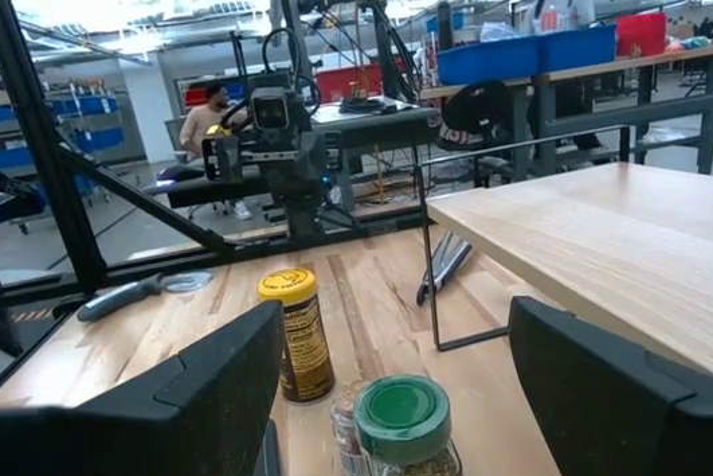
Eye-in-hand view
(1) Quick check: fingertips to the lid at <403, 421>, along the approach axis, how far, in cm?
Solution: Around 5.6 cm
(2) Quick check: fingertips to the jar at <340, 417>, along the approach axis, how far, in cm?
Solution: Around 12.8 cm
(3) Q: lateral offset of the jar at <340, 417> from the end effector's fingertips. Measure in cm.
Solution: 2.3 cm left
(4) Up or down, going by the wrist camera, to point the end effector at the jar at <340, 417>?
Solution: Down
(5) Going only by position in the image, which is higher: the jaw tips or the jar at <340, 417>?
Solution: The jaw tips
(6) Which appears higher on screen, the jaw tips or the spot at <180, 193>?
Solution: The spot at <180, 193>
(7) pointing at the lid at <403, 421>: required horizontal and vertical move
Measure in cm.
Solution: 0.8 cm right and 8.3 cm down
